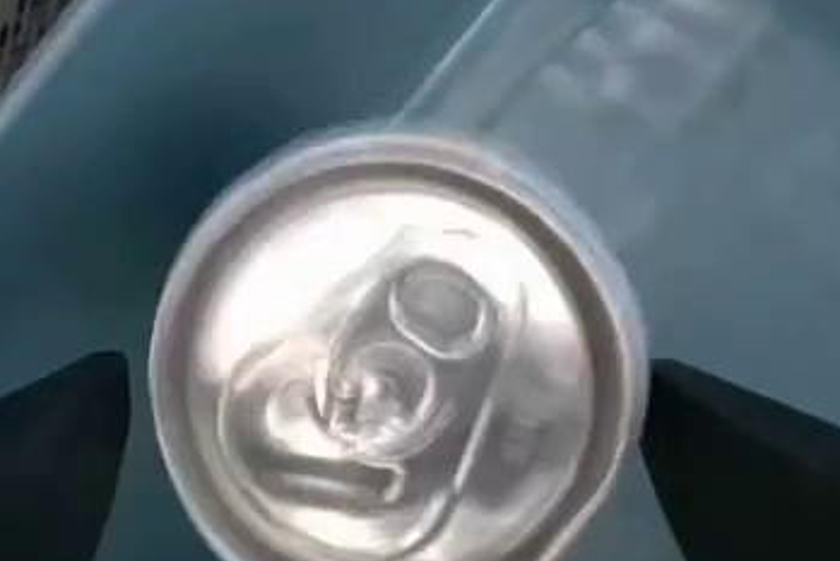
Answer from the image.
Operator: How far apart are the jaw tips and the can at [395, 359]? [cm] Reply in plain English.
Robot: Straight-line range from the fingertips to the can at [395, 359]: 1.2 cm.
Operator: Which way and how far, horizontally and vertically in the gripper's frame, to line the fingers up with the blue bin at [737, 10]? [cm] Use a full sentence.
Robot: To line the gripper up with the blue bin at [737, 10] in its own frame, it should move 9.9 cm right and 4.8 cm up.
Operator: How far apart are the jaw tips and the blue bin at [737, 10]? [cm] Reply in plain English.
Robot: Straight-line range from the fingertips to the blue bin at [737, 10]: 15.8 cm.
